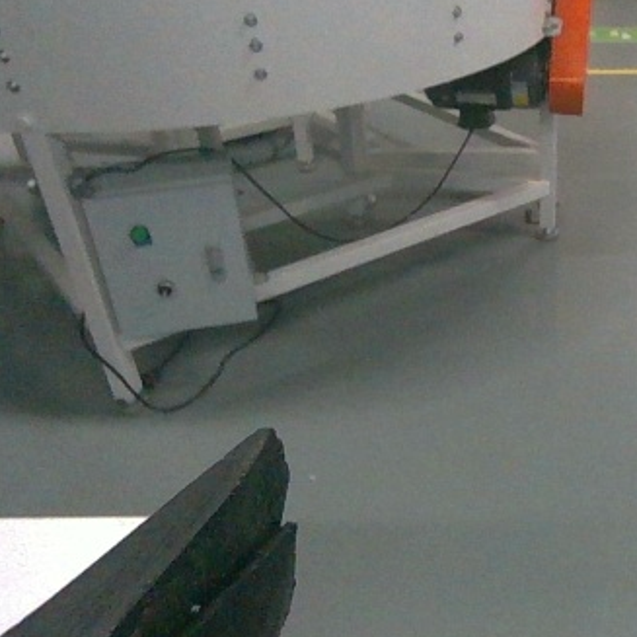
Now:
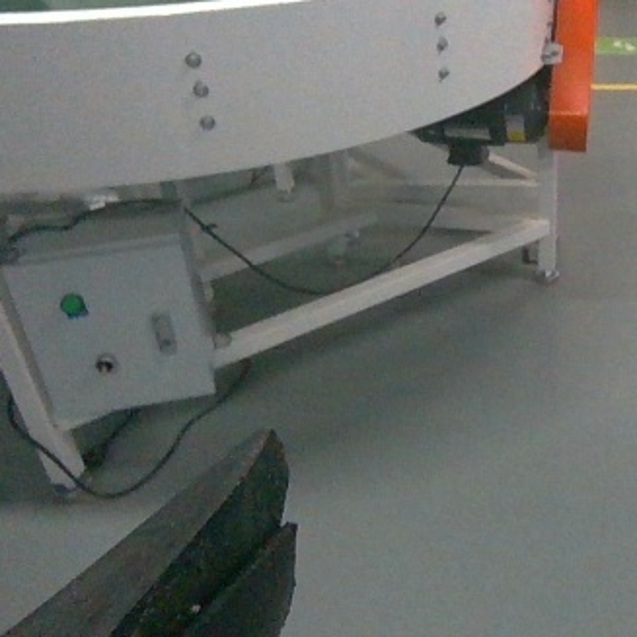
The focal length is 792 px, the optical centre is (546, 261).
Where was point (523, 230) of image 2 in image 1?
[525, 190]
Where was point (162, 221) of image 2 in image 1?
[216, 164]
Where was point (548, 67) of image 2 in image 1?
[548, 38]
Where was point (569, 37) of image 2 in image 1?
[568, 12]
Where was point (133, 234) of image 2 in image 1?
[191, 175]
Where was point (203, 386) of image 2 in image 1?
[247, 313]
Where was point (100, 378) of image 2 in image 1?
[160, 301]
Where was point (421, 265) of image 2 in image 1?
[435, 218]
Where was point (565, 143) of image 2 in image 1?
[564, 106]
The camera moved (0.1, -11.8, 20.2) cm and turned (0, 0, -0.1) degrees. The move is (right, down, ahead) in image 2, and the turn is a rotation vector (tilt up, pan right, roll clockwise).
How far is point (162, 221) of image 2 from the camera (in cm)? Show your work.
Match in image 1: (216, 164)
Lens distortion: small
Corrected for the turn = (216, 164) rotated by (0, 0, 0.1) degrees = (216, 163)
Shift in y = 163 - 221 = -58 px
Pixels from centre = 163 - 261 = -98 px
Depth = (focal length × move down - pixels from centre × move ahead) / shift = (792 × (-11.8) - (-98) × 20.2) / (-58) = (-9345.6 - (-1979.6)) / (-58) = -7366 / (-58) = 127.0 cm
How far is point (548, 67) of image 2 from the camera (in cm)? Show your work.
Match in image 1: (548, 38)
Lens distortion: small
Corrected for the turn = (548, 38) rotated by (0, 0, 0.1) degrees = (548, 38)
Shift in y = 38 - 67 = -29 px
Pixels from centre = 38 - 261 = -223 px
Depth = (focal length × move down - pixels from centre × move ahead) / shift = (792 × (-11.8) - (-223) × 20.2) / (-29) = (-9345.6 - (-4504.6)) / (-29) = -4841 / (-29) = 166.9 cm
